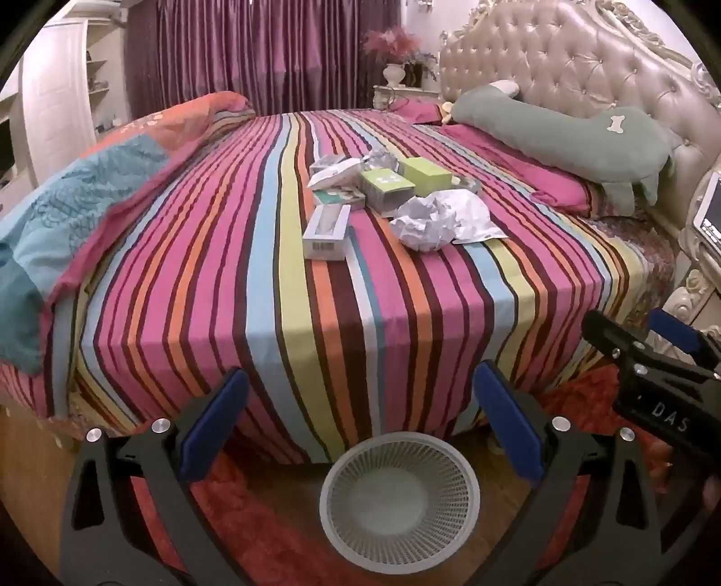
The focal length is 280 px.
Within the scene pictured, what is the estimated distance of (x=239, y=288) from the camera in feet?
0.951

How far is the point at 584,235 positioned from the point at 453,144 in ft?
1.808

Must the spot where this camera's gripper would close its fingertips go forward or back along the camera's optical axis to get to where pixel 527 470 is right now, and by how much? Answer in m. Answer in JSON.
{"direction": "back", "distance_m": 0.073}

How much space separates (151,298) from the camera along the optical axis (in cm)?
27.4

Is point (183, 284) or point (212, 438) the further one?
point (183, 284)

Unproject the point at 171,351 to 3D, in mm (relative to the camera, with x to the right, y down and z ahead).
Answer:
(-204, 63, 246)

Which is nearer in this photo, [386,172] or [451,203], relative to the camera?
[451,203]

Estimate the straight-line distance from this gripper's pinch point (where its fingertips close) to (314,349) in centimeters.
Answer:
14.7

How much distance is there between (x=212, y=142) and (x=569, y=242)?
1155mm

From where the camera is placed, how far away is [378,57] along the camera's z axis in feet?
5.116

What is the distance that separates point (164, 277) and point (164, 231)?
143 millimetres

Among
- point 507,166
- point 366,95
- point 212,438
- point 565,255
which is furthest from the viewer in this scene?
point 366,95

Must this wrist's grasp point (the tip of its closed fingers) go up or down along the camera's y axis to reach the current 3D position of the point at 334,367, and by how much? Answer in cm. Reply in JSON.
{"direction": "down", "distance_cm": 4.3}

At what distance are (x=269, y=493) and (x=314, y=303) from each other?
51.8 centimetres

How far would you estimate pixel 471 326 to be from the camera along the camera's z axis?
289 mm

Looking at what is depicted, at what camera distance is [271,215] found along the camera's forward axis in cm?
39.6

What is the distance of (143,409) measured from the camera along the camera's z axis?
27.9 cm

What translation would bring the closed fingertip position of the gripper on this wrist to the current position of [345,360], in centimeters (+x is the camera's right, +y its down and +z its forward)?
(-1.4, 3.5, 15.0)

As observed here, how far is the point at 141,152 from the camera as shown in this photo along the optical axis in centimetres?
45.5

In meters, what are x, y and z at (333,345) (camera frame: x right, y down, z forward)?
(-0.027, 0.052, 0.271)

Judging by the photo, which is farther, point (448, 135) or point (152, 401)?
point (448, 135)

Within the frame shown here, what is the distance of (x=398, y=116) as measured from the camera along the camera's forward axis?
1.170 m

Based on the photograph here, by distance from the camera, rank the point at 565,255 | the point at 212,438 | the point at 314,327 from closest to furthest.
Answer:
the point at 212,438 → the point at 314,327 → the point at 565,255

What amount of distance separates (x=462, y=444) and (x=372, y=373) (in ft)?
1.556

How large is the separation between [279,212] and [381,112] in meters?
1.274

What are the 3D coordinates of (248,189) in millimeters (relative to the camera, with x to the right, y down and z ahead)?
(-212, -197, 475)

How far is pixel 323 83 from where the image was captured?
2148 millimetres
